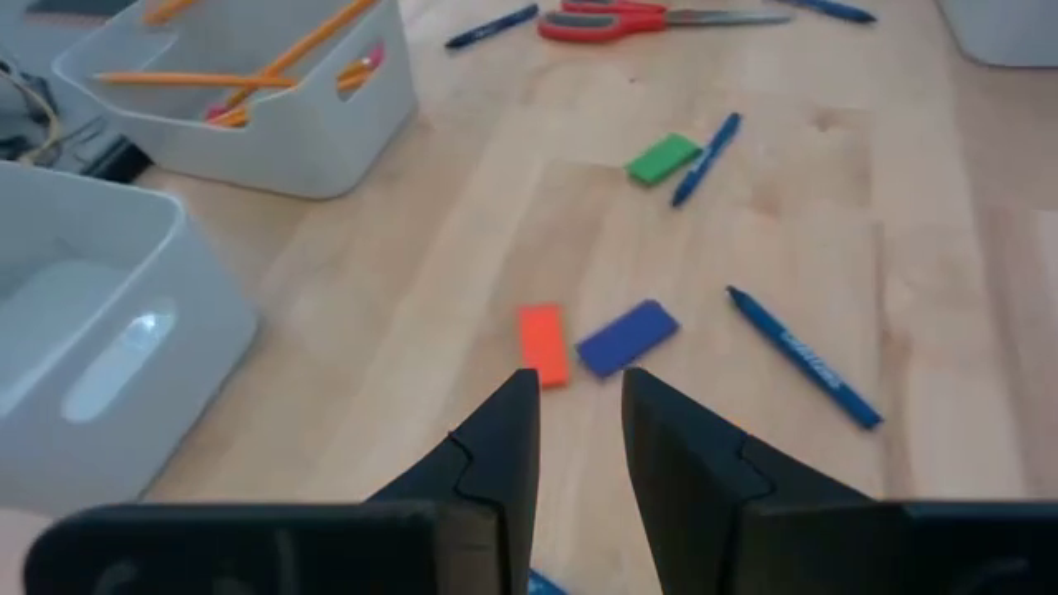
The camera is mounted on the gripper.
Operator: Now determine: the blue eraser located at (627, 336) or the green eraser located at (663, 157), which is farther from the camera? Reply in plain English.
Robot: Of the blue eraser located at (627, 336) and the green eraser located at (663, 157), the one farther from the camera is the green eraser.
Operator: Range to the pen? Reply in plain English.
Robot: The pen lies at roughly 23.8 cm from the camera.
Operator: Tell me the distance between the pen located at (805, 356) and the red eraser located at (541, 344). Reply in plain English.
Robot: The actual distance between the pen and the red eraser located at (541, 344) is close to 12.0 cm.
